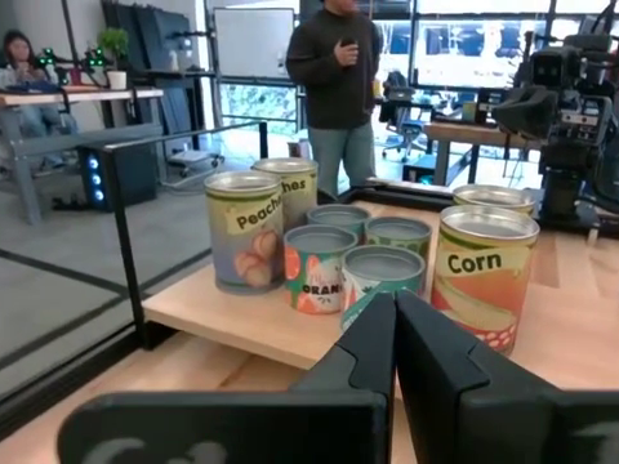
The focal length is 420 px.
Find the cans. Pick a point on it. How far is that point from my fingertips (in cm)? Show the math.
Where the fingertips would meet: pixel (392, 310), depth ≈ 11.0 cm
Cans: pixel (485, 279), depth ≈ 27.5 cm
Forward = object depth − fingertip depth = 27.5 − 11.0 = 16.5 cm
Right of the fingertips ≈ 7.7 cm
Down from the fingertips ≈ 0.9 cm
Total distance = √(forward² + right² + down²) = √(16.5² + 7.7² + 0.9²) = 18.2 cm
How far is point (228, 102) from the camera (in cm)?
434.2
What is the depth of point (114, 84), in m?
3.22
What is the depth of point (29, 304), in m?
1.88
